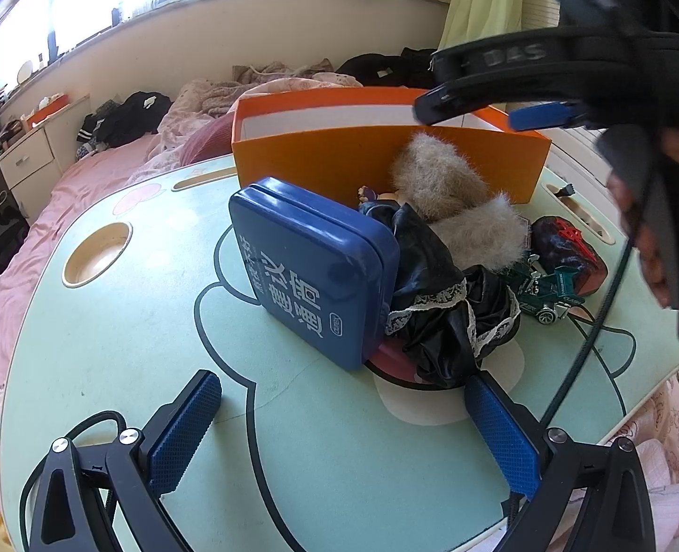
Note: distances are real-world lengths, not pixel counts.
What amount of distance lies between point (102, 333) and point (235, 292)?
9.0 centimetres

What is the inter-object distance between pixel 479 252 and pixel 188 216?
200 mm

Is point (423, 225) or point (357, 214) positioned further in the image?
point (423, 225)

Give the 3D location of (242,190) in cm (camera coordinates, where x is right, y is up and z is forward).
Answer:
(-3.5, 3.1, 9.7)

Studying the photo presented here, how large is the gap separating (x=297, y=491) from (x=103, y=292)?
17.2cm

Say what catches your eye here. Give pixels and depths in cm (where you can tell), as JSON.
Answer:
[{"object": "furry toy", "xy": [455, 198], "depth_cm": 12.0}, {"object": "pale green table", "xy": [131, 353], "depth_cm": 11.8}, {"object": "red block", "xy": [568, 250], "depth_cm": 13.6}, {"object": "green toy car", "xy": [549, 287], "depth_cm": 12.6}, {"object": "black lace cloth", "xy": [446, 306]}, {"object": "black cable", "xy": [596, 330]}]

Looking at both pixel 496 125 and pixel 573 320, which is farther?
pixel 496 125

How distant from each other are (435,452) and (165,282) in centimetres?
16.8

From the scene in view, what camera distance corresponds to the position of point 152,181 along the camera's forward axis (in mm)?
255

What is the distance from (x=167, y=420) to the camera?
2.72 inches

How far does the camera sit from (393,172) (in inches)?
5.93

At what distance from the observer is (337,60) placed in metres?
1.085

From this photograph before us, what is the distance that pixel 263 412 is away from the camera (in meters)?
0.103

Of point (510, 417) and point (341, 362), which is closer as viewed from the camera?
point (510, 417)

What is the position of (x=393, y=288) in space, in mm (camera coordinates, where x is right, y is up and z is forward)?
(17, -4, 92)

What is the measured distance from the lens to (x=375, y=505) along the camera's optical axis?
7.8cm

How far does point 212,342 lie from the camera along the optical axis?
0.126 metres

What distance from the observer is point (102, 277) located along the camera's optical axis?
0.514 feet
